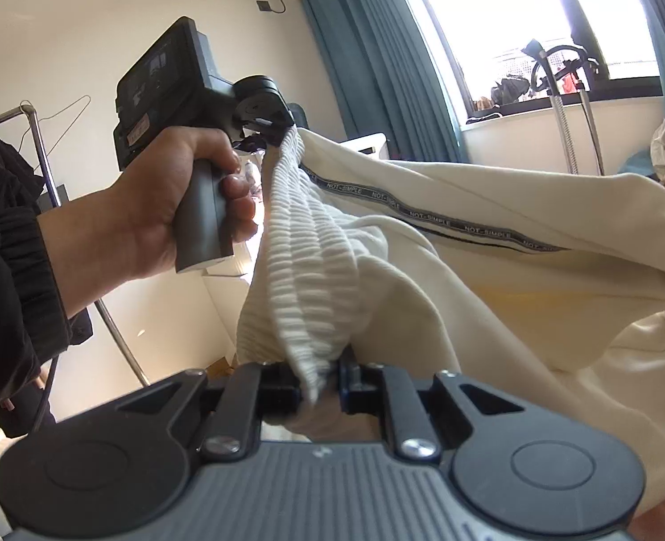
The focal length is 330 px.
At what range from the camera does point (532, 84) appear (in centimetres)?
113.5

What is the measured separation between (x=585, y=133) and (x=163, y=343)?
2124 mm

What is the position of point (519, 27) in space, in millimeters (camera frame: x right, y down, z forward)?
(1023, -1300, 1224)

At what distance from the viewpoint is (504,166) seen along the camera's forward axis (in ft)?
4.944

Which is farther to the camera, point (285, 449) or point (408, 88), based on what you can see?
point (408, 88)

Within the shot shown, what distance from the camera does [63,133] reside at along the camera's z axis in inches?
36.19

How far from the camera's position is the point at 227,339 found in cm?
142.3

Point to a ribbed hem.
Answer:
(301, 260)

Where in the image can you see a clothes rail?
(36, 132)

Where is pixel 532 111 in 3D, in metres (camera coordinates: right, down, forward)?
(0.996, -0.781, 1.294)

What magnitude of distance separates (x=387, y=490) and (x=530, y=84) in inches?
79.44

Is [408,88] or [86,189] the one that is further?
[408,88]

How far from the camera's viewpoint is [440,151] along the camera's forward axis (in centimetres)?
162.6

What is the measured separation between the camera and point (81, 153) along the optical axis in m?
0.992

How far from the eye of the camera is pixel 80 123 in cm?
96.6

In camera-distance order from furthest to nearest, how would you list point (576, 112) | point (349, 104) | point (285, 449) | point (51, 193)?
point (349, 104) → point (576, 112) → point (51, 193) → point (285, 449)

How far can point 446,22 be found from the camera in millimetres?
1461

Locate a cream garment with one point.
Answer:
(506, 260)

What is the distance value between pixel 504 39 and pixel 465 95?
1.430 feet

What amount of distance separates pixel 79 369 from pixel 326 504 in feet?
4.641
